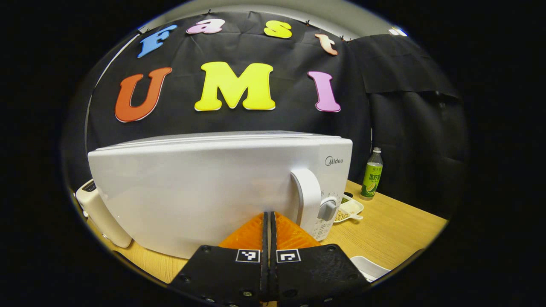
[INFO] farther one between pixel 276,125 and pixel 370,118: Pixel 370,118
[INFO] distance camera to pixel 254,79: 19.6 inches
[INFO] nearest pick (pixel 295,211, pixel 260,220): Pixel 260,220
[INFO] closest between pixel 354,149 and pixel 277,176: Pixel 277,176
[INFO] pixel 295,211 → pixel 277,176 length: 2.3 inches
